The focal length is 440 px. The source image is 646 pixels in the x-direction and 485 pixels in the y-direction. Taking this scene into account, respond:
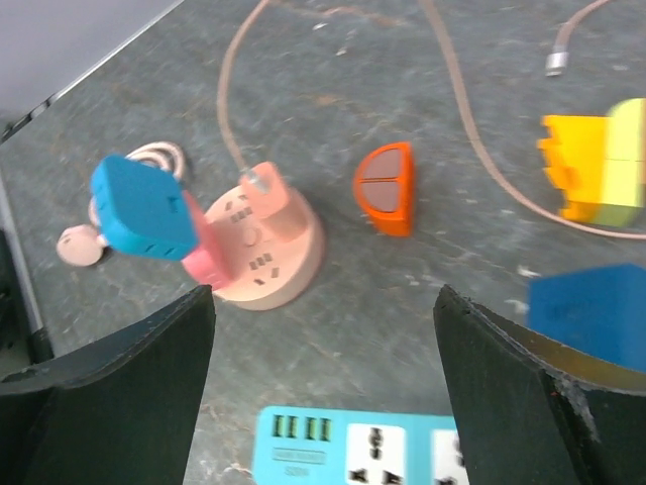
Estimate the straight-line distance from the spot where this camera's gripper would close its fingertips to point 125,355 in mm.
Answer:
74

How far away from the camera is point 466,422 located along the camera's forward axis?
0.372ft

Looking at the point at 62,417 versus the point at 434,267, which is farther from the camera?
the point at 434,267

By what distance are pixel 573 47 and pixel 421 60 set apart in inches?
4.75

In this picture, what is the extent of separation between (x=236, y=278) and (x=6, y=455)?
0.270 metres

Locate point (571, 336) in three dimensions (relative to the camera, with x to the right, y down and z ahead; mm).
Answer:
(123, 47, 213)

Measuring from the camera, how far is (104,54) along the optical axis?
581 mm

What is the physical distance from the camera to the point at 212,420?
32.2 cm

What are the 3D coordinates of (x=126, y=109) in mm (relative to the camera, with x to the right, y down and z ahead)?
(-218, -148, 487)

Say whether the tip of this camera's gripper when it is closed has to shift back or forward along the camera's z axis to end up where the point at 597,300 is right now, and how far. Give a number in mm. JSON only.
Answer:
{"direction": "forward", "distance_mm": 58}

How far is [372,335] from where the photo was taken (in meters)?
0.308

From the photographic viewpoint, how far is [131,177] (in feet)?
0.850

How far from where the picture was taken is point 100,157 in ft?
1.542

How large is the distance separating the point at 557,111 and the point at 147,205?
300mm

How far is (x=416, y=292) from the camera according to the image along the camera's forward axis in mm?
310

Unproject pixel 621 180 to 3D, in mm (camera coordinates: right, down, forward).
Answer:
(183, -38, 264)

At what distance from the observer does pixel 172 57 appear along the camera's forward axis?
1.628ft

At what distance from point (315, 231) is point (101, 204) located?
0.482 ft

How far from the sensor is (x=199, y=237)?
286mm

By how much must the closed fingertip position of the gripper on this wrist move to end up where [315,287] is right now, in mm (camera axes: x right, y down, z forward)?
(-6, 17, 186)

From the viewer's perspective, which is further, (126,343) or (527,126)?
(527,126)

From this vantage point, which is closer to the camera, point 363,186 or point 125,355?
point 125,355

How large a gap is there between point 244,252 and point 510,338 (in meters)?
0.258

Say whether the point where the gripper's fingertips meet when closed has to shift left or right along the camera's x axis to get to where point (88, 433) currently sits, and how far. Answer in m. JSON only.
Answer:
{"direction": "left", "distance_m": 0.039}

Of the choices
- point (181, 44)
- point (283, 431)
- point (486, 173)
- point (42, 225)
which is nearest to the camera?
point (283, 431)

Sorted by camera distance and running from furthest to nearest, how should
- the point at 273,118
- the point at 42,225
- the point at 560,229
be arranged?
1. the point at 42,225
2. the point at 273,118
3. the point at 560,229

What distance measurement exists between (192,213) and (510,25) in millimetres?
309
